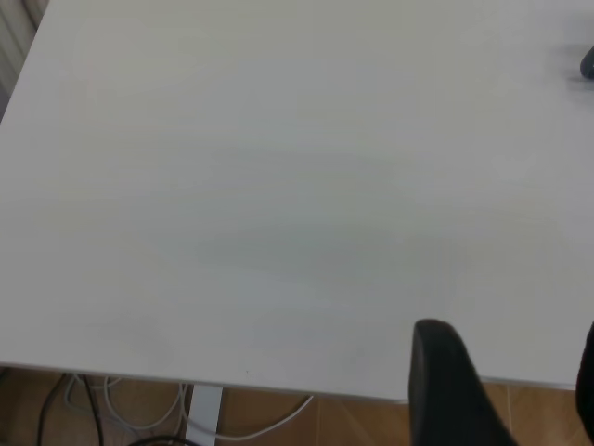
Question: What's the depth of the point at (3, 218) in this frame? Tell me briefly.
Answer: The distance from the camera to the point at (3, 218) is 51.2 cm.

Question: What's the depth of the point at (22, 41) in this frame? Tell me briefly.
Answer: The distance from the camera to the point at (22, 41) is 67.7 cm.

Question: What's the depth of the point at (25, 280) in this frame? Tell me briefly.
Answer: The distance from the camera to the point at (25, 280) is 48.4 cm.

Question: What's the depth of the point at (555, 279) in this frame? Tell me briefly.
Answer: The distance from the camera to the point at (555, 279) is 48.0 cm.

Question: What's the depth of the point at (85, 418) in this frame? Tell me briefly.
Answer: The distance from the camera to the point at (85, 418) is 115.3 cm.

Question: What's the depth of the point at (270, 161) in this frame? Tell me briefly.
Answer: The distance from the camera to the point at (270, 161) is 54.2 cm.

